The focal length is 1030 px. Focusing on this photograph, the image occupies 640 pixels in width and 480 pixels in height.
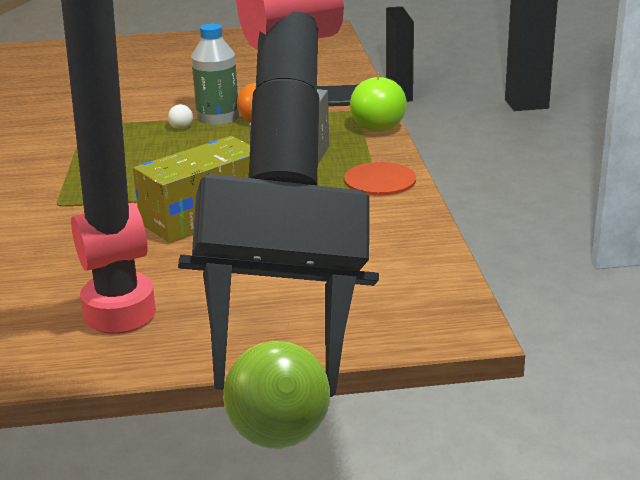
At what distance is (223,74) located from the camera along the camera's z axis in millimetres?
1444

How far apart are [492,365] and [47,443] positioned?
1365 mm

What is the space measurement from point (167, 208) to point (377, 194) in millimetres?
264

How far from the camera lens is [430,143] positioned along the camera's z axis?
3380 millimetres

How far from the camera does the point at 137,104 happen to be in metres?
1.561

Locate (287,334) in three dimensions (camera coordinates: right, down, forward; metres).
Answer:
(-0.031, 0.091, 0.997)

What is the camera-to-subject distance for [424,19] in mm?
4617

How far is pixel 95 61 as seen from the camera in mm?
856

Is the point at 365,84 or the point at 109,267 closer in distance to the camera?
the point at 109,267

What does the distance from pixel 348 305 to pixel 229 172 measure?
555 mm

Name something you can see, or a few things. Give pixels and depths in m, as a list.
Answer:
- coaster [380,178]: 1.289 m
- bottle [214,78]: 1.442 m

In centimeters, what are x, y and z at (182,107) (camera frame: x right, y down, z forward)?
(-19.2, -18.5, 144.5)

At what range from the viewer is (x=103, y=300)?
99.5cm

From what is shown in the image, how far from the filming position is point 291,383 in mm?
601

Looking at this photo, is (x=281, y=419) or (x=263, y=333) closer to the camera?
(x=281, y=419)

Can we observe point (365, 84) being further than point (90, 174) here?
Yes

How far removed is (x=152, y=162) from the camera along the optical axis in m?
1.183

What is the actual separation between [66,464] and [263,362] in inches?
60.67
